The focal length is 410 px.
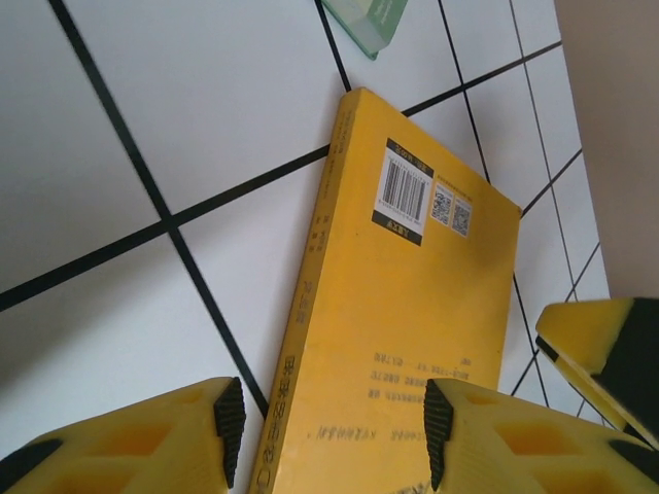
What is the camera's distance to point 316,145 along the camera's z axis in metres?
0.167

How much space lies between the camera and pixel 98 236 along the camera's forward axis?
0.371 feet

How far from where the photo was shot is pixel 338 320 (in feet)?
0.503

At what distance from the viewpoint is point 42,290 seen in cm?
10.4

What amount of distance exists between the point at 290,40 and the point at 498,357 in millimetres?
197

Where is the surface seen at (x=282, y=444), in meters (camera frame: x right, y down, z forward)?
(-0.015, 0.066, 0.136)

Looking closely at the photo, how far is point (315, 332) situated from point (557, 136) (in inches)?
12.39

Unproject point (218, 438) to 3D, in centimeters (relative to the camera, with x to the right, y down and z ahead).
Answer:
(-2.1, 3.6, 7.6)

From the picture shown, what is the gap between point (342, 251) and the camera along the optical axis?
6.16 inches

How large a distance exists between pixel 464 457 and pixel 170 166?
0.112 metres

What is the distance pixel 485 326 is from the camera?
22.3 cm

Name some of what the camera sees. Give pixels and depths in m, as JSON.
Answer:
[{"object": "yellow book", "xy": [413, 298], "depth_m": 0.182}]

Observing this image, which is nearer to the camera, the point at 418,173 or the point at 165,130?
the point at 165,130

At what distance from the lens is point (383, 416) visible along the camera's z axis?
16.8cm

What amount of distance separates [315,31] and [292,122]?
43mm

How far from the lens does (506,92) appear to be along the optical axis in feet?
0.937

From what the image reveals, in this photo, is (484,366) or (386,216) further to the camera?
(484,366)

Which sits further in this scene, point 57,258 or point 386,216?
point 386,216
